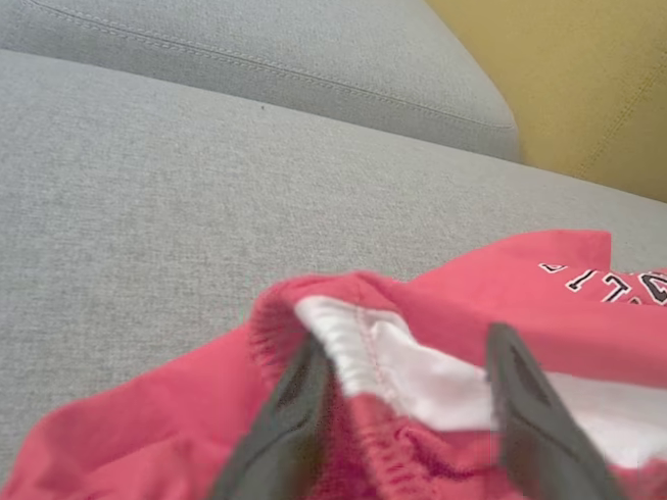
**What's the straight distance from the garment at pixel (633, 348) over to the spot at pixel (101, 458) in cm? Digits only.**
14.9

**What's the straight distance from the spot at pixel (546, 99) over to the spot at pixel (16, 138) in cm? Digits only.**
59.4

**What's the straight distance from the spot at pixel (279, 461) over to the spot at pixel (389, 36) in cm? Digits only.**
57.8

**What's the straight distance from the spot at pixel (663, 449) over to the spot at pixel (397, 260) in cm? Digits only.**
12.9

**Tell me whether the spot at pixel (279, 461) is closer to the camera than the garment at pixel (633, 348). Reply YES or NO.**
YES.

